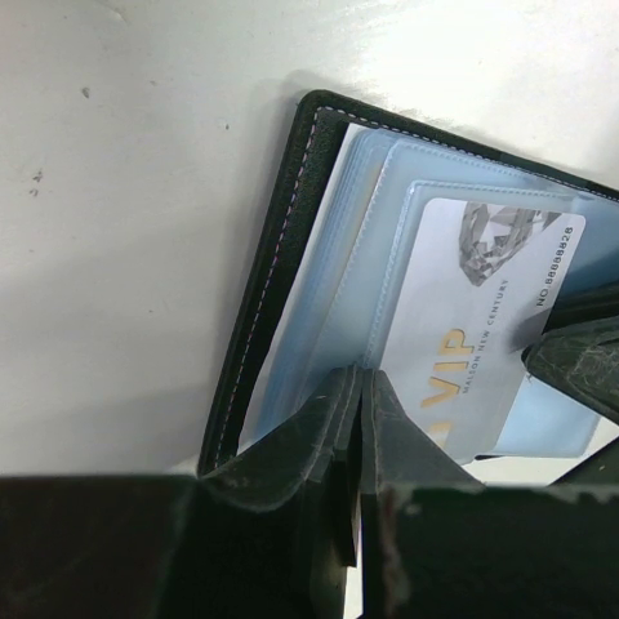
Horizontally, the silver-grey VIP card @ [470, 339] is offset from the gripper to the right.
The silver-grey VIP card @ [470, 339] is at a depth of 16.0 cm.
